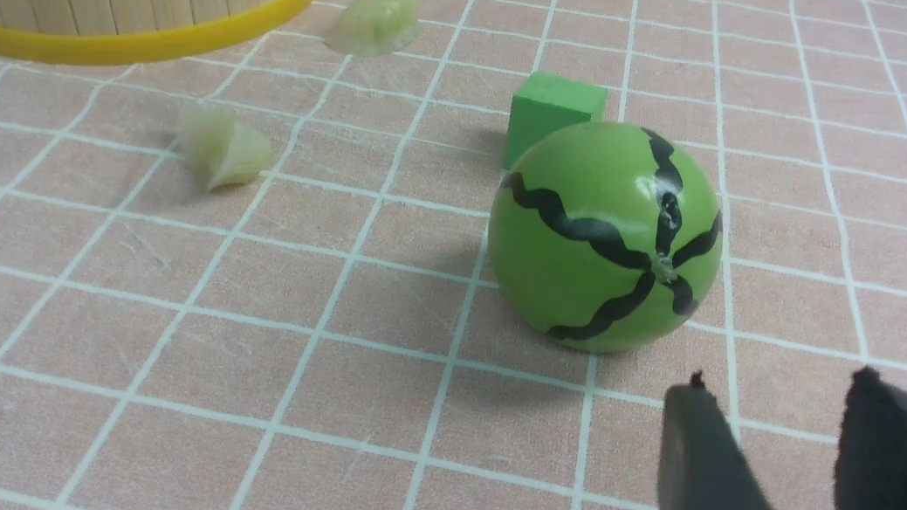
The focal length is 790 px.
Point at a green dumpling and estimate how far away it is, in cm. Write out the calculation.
Position in the image: (223, 148)
Edges: (197, 182), (238, 120)
Size in pixels = √((238 − 197)² + (182 − 120)²) = 74 px
Physical size ≈ 3.2 cm
Depth = focal length × physical size / size in pixels = 790 × 3.2 / 74 = 34.2 cm
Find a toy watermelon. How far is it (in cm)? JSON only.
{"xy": [603, 238], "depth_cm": 22.9}
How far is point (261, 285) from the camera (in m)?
0.297
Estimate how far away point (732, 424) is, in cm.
25.8
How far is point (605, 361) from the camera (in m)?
0.276
